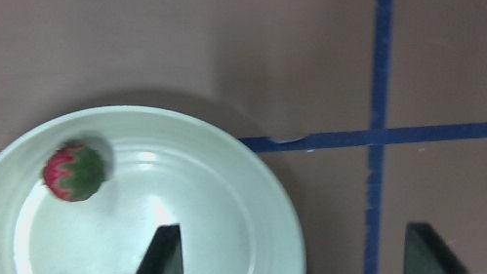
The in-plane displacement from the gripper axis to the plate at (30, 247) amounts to 15.1 cm left and 5.1 cm down.
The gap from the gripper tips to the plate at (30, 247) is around 18.8 cm.
